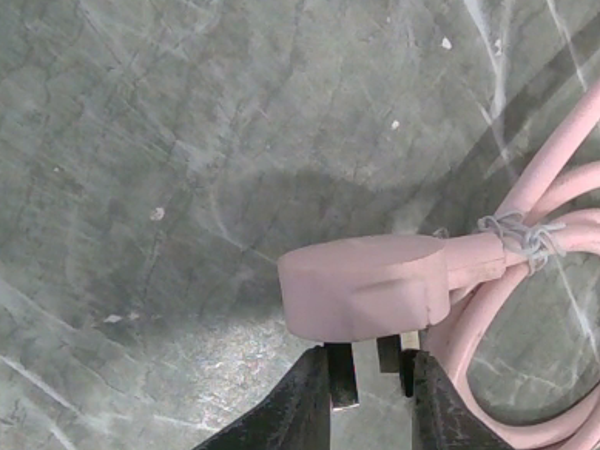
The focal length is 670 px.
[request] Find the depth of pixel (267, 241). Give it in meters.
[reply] I'd say 0.164 m.
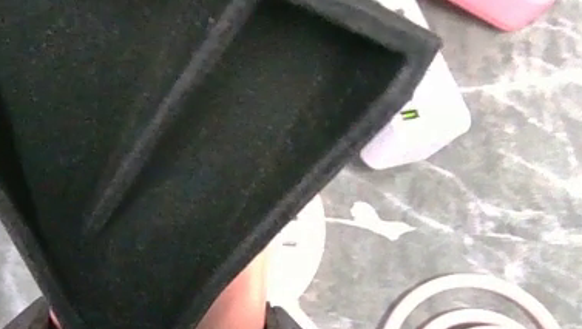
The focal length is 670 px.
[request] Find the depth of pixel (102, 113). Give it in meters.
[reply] I'd say 0.085 m.
